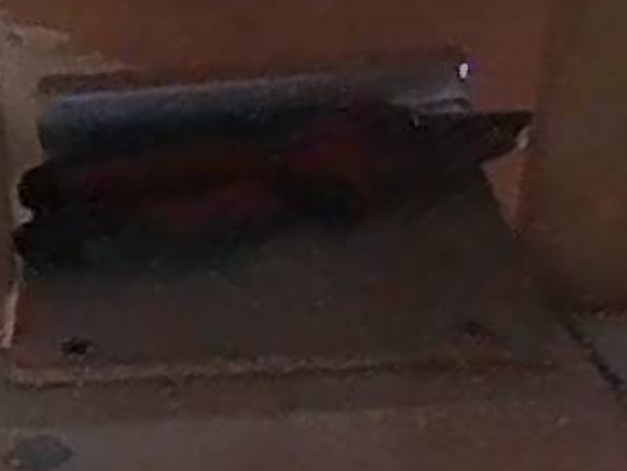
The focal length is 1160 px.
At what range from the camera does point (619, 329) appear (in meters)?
0.41

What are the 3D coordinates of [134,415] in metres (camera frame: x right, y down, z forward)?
(-0.058, 0.058, 0.376)

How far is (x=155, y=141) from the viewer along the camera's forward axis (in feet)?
1.45

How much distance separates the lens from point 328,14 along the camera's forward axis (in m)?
0.47

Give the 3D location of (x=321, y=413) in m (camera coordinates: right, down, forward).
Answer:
(0.002, 0.057, 0.383)

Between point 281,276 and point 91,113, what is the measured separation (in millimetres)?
98

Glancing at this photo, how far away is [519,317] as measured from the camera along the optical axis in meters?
0.40

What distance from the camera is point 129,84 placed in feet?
1.45

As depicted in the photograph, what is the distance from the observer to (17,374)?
1.227ft

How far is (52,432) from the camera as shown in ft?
1.21

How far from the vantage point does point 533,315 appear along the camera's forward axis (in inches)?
15.64

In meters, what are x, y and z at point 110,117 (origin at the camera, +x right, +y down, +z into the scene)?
(-0.079, -0.046, 0.443)

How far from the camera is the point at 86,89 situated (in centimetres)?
44.5
